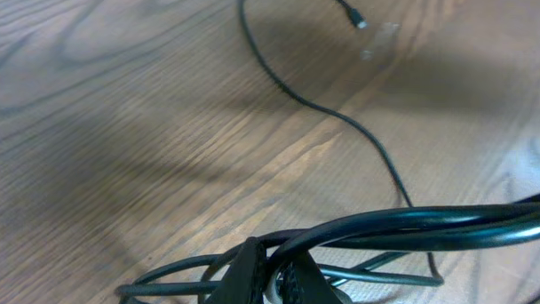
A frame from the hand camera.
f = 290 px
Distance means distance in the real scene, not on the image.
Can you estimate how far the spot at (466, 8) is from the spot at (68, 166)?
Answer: ~53.8 centimeters
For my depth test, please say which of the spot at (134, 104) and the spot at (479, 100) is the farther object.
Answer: the spot at (479, 100)
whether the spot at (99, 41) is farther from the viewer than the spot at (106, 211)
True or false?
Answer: true
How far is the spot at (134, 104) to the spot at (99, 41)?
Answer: ~8.0 centimeters
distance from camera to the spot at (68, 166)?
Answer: ~24.9 centimeters
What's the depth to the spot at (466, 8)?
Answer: ~41.3 centimeters
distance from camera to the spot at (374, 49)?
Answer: ~35.4 centimeters
